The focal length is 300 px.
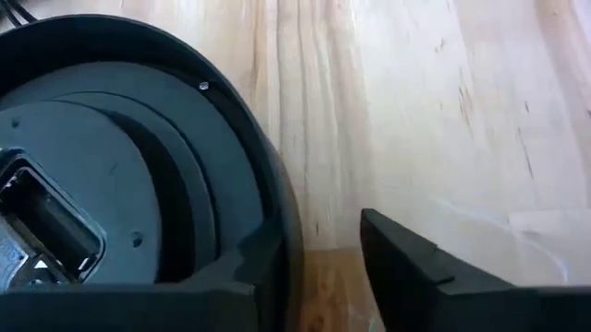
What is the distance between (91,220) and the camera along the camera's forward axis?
0.291ft

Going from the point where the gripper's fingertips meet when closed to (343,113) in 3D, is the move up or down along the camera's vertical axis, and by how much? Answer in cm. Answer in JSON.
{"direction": "up", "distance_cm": 4.4}

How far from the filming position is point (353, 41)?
0.149m

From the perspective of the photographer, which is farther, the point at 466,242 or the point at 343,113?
the point at 343,113

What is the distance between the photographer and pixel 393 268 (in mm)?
77

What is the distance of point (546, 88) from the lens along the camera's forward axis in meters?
0.124

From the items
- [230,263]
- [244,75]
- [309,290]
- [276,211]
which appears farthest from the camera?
[244,75]

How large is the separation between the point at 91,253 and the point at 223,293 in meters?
0.069

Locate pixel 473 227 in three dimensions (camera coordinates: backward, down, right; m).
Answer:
(-0.115, 0.023, 0.068)

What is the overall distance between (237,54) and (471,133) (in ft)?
0.395

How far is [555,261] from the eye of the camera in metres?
0.107

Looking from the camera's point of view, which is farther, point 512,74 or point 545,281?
point 512,74

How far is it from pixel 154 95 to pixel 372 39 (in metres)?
0.104

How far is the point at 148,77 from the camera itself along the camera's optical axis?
11.6cm

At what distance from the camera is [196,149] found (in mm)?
106

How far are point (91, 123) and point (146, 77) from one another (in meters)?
0.030

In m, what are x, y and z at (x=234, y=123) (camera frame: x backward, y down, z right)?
(-0.108, -0.016, -0.023)

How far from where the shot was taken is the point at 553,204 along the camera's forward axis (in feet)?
0.367

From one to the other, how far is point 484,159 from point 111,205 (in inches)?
5.39

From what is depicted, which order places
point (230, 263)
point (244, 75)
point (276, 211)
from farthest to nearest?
point (244, 75) → point (276, 211) → point (230, 263)

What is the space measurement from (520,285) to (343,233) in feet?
0.214

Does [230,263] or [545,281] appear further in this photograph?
[545,281]

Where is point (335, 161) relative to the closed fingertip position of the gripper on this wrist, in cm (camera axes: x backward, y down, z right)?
(-2.4, -2.2, 0.7)

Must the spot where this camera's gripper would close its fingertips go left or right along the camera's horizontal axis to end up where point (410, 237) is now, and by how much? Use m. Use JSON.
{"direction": "right", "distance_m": 0.020}

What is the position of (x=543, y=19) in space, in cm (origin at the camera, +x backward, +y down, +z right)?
(-13.4, -6.7, 11.1)

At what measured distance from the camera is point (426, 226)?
0.388ft

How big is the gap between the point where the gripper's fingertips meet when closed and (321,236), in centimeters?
1.8
